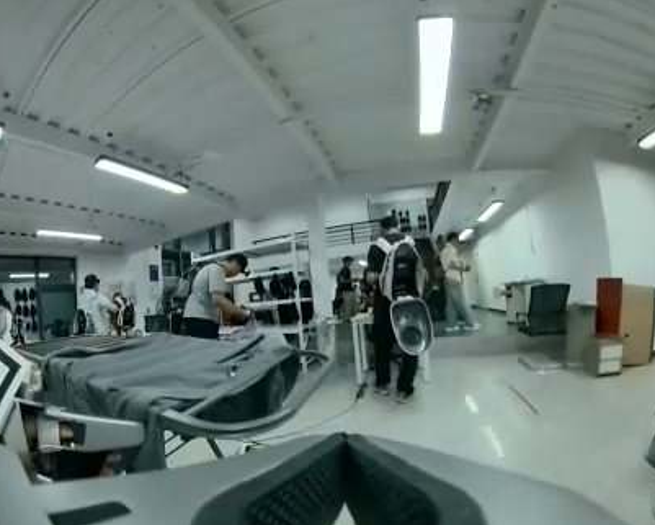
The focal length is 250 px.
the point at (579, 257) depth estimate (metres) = 2.30
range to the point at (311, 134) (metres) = 2.77
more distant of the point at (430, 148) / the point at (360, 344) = point at (430, 148)
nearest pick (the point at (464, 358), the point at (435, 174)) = point at (464, 358)
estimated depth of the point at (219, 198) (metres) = 4.06
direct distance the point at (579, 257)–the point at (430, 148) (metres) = 2.46
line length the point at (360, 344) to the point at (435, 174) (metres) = 2.67
